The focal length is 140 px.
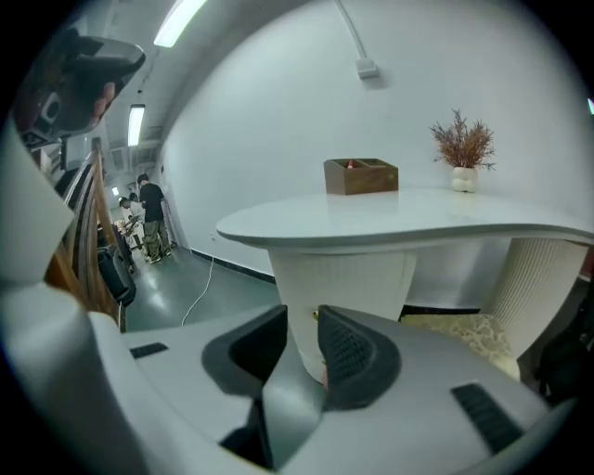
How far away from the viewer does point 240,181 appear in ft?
3.23

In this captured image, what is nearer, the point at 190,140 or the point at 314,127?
the point at 314,127

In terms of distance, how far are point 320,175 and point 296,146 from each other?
0.22 m

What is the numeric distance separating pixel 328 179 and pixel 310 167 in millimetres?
277

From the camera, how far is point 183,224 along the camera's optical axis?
1.99m

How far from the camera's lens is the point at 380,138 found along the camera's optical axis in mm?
494

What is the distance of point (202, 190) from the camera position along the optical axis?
1.31 metres

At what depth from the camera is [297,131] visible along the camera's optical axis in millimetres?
654

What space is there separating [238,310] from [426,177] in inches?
54.91

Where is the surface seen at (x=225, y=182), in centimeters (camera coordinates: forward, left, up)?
(107.1, 64.2, 45.7)

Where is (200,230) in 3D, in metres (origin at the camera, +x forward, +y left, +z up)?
(1.635, 1.337, 0.068)

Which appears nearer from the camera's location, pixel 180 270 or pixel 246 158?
pixel 246 158

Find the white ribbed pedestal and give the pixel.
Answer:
(339,279)

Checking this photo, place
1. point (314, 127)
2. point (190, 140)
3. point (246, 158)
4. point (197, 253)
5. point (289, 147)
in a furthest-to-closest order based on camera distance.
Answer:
point (197, 253), point (190, 140), point (246, 158), point (289, 147), point (314, 127)

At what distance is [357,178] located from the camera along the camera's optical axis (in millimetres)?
359

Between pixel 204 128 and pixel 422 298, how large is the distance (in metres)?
2.24

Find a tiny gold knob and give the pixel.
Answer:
[316, 315]

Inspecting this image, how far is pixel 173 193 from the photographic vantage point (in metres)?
1.91

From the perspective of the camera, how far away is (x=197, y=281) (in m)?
1.32
